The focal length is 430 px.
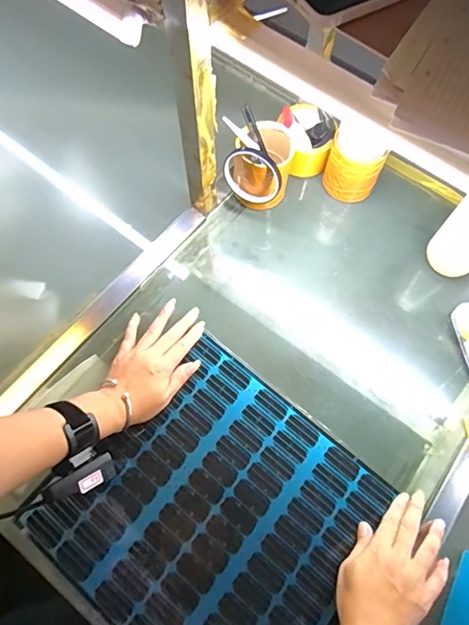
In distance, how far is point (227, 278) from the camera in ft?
2.09

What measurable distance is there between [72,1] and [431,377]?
1.998 ft

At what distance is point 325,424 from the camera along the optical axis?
55.2 centimetres

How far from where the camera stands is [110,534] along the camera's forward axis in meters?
0.51

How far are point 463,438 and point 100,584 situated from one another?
1.544ft

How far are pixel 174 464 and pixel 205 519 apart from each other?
74 millimetres

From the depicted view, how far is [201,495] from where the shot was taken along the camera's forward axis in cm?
52.2

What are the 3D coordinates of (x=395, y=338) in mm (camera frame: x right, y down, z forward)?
(226, 37, 593)

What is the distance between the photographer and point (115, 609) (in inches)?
18.88

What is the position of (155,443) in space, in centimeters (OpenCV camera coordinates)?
(-9.7, 16.3, 54.2)

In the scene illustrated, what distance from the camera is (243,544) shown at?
1.647ft

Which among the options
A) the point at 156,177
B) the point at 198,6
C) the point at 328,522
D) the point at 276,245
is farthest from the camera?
the point at 156,177

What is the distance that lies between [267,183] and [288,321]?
0.20 metres

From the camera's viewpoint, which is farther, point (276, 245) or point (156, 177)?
point (156, 177)

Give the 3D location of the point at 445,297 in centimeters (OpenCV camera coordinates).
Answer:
(32.3, -2.3, 64.1)

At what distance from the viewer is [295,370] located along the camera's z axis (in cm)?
57.7

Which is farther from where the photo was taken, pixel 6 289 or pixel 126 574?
pixel 6 289

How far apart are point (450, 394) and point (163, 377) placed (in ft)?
1.25

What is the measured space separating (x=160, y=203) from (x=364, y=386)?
0.58 m

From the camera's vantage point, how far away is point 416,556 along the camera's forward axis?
460mm

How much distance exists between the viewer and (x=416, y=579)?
43.8 cm

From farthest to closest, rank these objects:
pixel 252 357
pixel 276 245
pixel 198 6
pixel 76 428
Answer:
pixel 276 245 → pixel 252 357 → pixel 76 428 → pixel 198 6

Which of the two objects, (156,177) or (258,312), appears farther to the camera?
(156,177)
